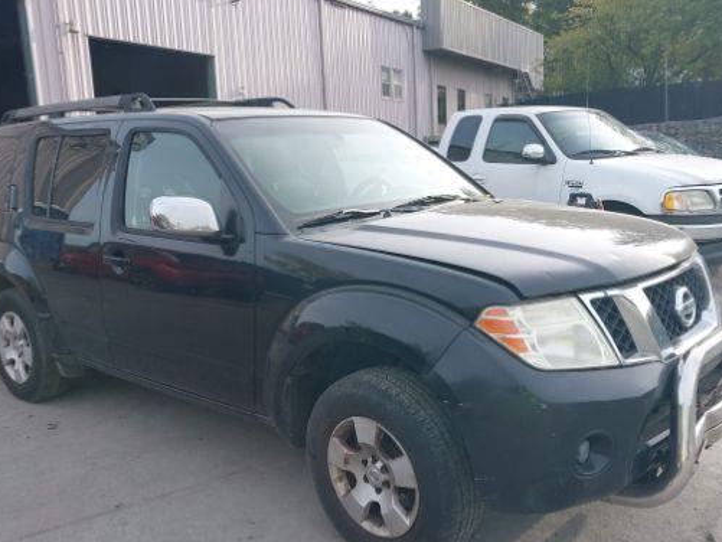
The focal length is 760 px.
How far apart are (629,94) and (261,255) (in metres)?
29.3

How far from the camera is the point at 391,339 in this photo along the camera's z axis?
8.93ft

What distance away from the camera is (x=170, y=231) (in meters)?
3.64

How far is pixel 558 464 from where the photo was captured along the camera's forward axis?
2483mm

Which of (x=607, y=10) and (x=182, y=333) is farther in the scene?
(x=607, y=10)

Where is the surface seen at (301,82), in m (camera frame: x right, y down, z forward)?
(-1.51, -4.78, 19.47)

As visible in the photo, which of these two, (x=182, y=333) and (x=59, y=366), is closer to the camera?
(x=182, y=333)

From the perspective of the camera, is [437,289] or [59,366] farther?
[59,366]

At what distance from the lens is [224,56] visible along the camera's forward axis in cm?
1705

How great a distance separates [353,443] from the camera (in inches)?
117

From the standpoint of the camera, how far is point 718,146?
26.3m

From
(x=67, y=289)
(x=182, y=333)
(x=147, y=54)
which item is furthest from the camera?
(x=147, y=54)

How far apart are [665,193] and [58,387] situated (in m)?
5.34

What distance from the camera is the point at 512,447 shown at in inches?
98.0

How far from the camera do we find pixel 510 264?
2.74 meters

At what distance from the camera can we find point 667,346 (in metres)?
2.75

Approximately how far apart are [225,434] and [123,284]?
1060mm

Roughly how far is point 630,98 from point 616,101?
0.58m

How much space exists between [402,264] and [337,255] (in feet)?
1.04

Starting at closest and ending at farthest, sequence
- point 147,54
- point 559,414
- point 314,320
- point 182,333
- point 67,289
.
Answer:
point 559,414, point 314,320, point 182,333, point 67,289, point 147,54

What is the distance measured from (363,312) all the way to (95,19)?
1316 centimetres

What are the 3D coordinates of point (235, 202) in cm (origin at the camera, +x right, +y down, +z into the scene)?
(-56, -30, 339)

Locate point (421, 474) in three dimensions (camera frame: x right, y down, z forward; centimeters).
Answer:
(21, 72, 263)
